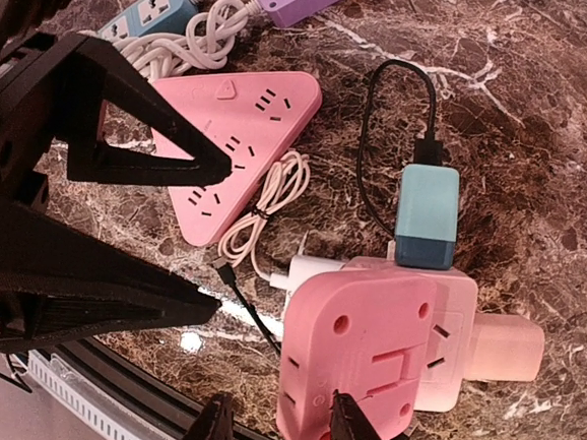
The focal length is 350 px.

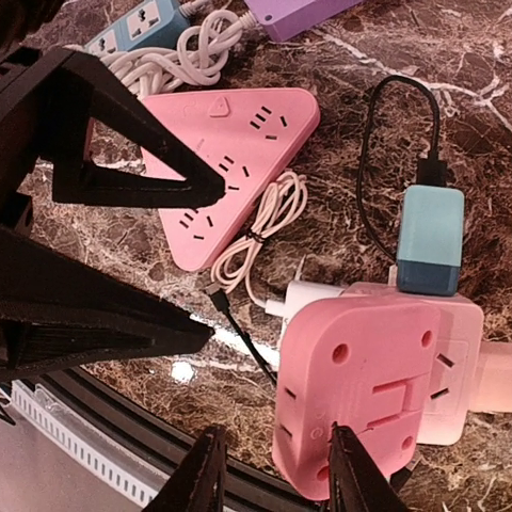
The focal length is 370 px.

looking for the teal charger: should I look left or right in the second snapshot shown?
Right.

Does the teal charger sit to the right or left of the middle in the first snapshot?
Right.

